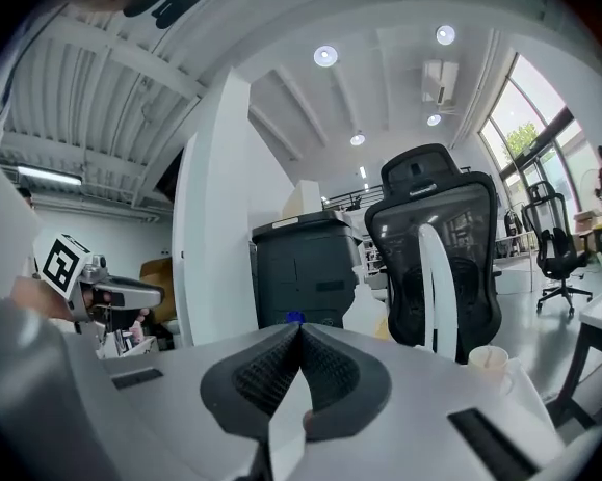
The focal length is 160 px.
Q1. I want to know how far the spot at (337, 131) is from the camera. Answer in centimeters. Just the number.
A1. 595.9

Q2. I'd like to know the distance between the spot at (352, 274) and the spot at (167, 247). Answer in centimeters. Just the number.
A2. 444.2

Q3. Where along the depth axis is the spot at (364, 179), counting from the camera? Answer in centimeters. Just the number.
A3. 638.7

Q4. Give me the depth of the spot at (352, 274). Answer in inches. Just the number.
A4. 25.7

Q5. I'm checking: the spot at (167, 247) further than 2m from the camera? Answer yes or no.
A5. yes

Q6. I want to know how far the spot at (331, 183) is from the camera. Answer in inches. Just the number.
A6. 278.6

